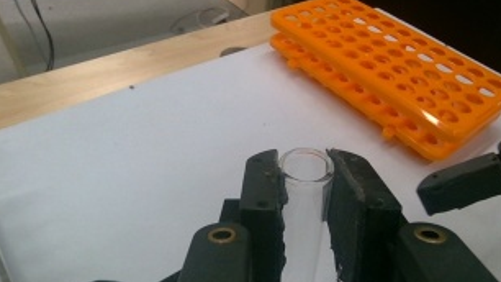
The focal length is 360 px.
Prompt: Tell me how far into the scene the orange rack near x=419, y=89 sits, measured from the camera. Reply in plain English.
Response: 12.6 inches.

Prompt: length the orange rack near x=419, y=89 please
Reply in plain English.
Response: Probably 9.6 inches.

